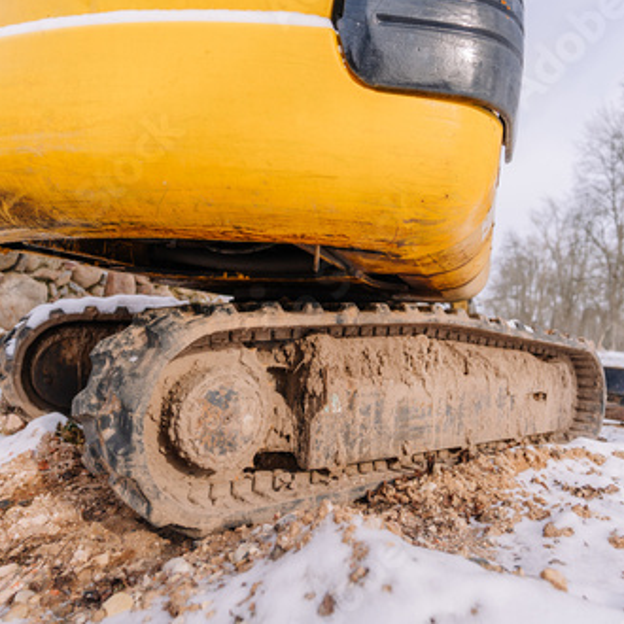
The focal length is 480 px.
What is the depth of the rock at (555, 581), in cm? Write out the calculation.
Edges: (540, 572), (567, 590)
Physical size ≈ 9.2 cm
Size in pixels = √((567 - 540)² + (590 - 572)²) = 32 px
Depth = focal length × physical size / size in pixels = 480 × 9.2 / 32 = 138.0 cm
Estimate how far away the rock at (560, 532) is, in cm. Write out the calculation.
Edges: (542, 529), (573, 530)
Physical size ≈ 11.2 cm
Size in pixels = √((573 - 542)² + (530 - 529)²) = 31 px
Depth = focal length × physical size / size in pixels = 480 × 11.2 / 31 = 173.4 cm
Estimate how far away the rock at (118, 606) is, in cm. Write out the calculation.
Edges: (102, 609), (133, 598)
Physical size ≈ 9.2 cm
Size in pixels = √((133 - 102)² + (609 - 598)²) = 33 px
Depth = focal length × physical size / size in pixels = 480 × 9.2 / 33 = 133.8 cm
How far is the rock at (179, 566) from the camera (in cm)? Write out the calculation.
Edges: (161, 569), (192, 565)
Physical size ≈ 9.9 cm
Size in pixels = √((192 - 161)² + (569 - 565)²) = 31 px
Depth = focal length × physical size / size in pixels = 480 × 9.9 / 31 = 153.3 cm
